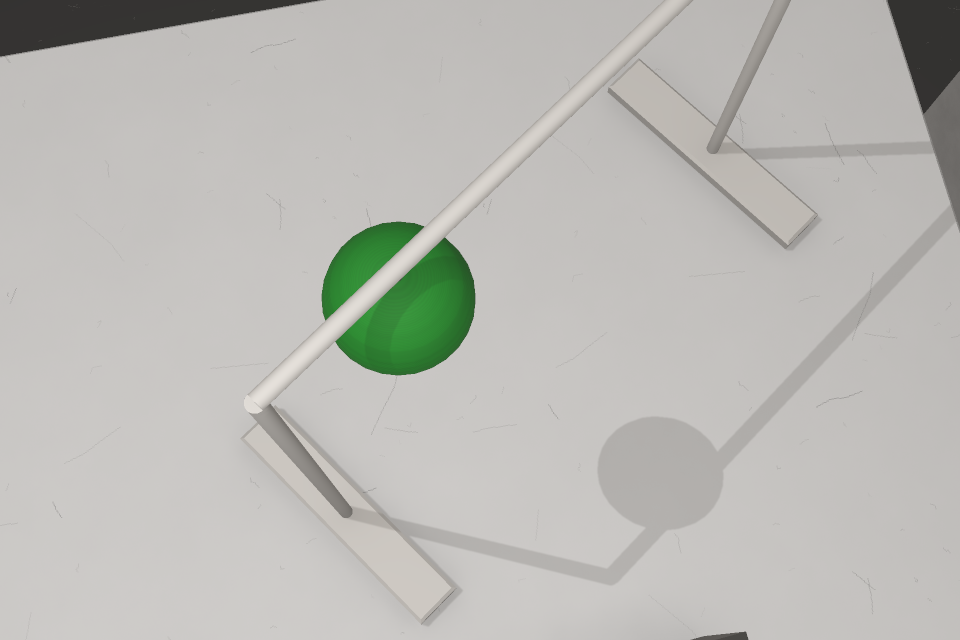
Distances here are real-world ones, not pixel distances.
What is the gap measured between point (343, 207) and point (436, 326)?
37.3 centimetres

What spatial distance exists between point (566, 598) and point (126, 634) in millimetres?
268

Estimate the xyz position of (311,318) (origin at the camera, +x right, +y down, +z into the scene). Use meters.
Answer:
(-0.109, -0.001, 0.813)

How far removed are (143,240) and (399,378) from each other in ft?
0.635

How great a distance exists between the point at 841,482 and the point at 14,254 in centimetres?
55.2

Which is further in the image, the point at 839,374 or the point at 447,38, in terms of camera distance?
the point at 447,38

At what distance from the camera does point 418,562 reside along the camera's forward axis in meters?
0.761

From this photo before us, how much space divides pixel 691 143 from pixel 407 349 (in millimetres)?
416

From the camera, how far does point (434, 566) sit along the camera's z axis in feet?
2.499

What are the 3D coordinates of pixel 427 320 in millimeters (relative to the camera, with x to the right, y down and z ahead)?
(-20, 0, 472)

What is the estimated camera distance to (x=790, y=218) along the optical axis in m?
0.820

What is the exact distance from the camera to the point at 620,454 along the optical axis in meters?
0.791

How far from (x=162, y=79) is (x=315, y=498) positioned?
0.309 m

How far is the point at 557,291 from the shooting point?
819mm

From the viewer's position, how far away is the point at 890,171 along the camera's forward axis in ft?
2.764

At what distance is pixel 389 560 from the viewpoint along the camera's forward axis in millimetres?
761

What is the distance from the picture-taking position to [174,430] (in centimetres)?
79.3

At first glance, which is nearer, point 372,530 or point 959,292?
point 372,530

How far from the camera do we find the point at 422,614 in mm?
753

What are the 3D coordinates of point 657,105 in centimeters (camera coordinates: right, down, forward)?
(11.9, -14.4, 84.1)
